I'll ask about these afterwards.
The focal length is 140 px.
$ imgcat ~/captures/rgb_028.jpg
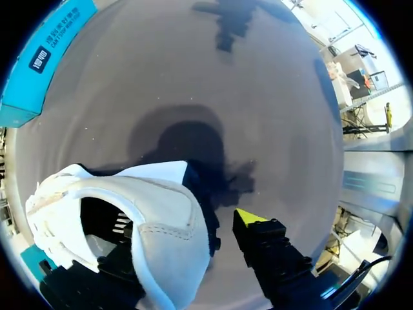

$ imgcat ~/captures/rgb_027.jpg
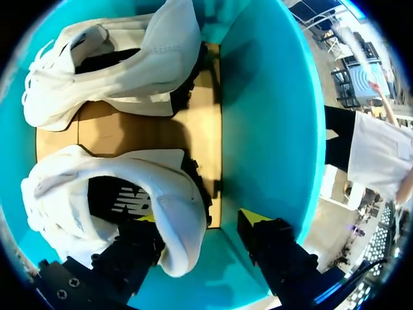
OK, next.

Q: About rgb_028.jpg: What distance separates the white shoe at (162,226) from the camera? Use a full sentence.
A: The z-distance from the camera to the white shoe at (162,226) is 2.2 inches.
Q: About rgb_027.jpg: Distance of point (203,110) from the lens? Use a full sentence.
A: The estimated depth of point (203,110) from the camera is 6.5 inches.
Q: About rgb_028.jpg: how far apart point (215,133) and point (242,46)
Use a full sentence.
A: Measured point to point, point (215,133) and point (242,46) are 5.7 inches apart.
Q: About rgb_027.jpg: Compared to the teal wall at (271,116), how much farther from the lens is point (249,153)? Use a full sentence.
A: The distance from the camera to point (249,153) exceeds that to the teal wall at (271,116) by 1.3 inches.
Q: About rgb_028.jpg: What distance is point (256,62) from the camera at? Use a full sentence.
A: The estimated depth of point (256,62) from the camera is 5.9 inches.
